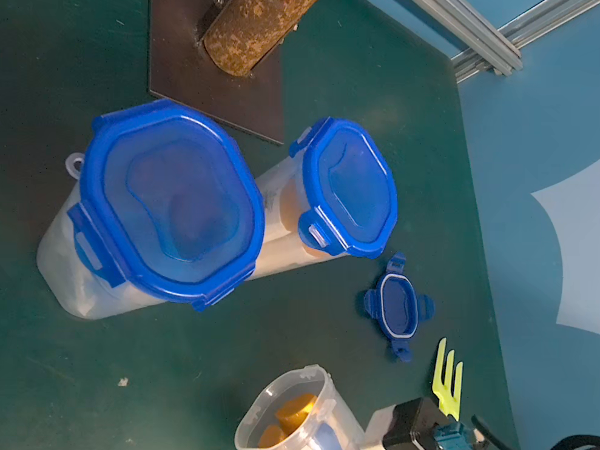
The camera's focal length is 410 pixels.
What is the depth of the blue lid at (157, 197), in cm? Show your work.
Real size ≈ 8.3 cm
Edges: (80, 176), (263, 227)
Size in pixels = √((263 − 80)² + (227 − 176)²) = 190 px
Depth = focal length × real size / size in pixels = 410 × 8.3 / 190 = 17.9 cm
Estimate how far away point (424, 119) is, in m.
0.64
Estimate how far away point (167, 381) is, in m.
0.31
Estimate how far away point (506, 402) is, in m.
0.68
